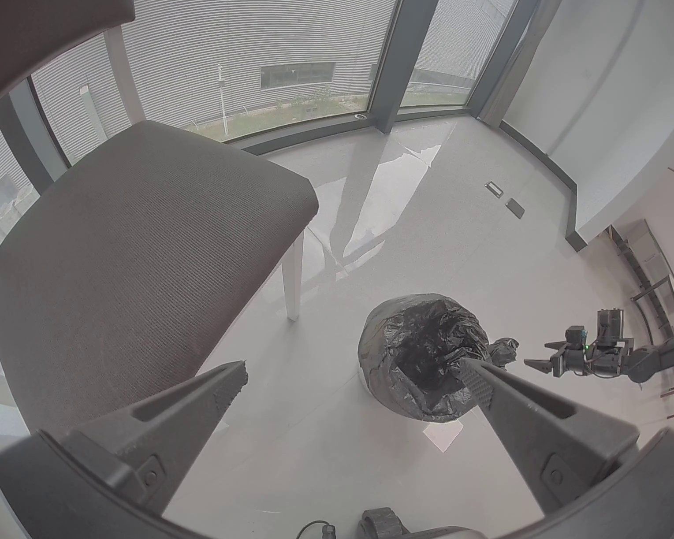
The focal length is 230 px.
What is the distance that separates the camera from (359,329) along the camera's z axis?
62.4cm

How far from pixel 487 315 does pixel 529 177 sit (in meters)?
1.509

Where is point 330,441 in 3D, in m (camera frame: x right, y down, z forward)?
(-0.017, 0.409, 0.472)

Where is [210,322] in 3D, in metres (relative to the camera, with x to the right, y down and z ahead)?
(-0.094, 0.040, 0.155)

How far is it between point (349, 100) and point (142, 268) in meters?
1.282

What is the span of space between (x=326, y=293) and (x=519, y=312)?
757 millimetres

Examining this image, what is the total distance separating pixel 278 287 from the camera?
64.3 cm

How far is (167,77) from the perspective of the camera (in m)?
0.474

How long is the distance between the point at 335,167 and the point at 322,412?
901 millimetres

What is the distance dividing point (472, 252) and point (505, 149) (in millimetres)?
1561

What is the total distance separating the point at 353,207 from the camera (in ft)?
2.755

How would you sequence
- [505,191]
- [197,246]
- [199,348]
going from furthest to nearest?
[505,191] > [197,246] > [199,348]

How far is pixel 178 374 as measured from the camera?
0.135 metres

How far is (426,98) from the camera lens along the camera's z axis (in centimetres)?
135.6

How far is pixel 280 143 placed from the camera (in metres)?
0.899

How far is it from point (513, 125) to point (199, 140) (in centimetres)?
285.9

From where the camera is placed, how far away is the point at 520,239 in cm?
96.2

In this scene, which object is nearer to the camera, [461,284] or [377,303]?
[377,303]

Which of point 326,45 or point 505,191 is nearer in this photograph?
point 326,45

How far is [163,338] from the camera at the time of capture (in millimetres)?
137

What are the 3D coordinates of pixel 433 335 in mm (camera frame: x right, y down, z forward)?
(199, 140, 448)

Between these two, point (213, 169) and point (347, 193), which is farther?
point (347, 193)

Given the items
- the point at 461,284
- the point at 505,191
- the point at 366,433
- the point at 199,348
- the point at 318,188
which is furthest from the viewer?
the point at 505,191
